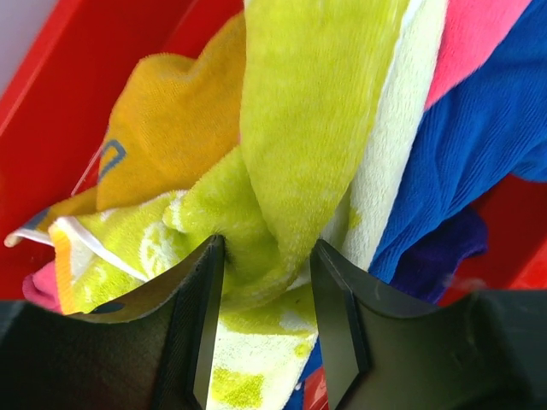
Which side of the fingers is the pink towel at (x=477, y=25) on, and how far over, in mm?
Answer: 77 mm to the right.
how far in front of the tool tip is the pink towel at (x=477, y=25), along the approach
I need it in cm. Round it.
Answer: Around 5 cm.
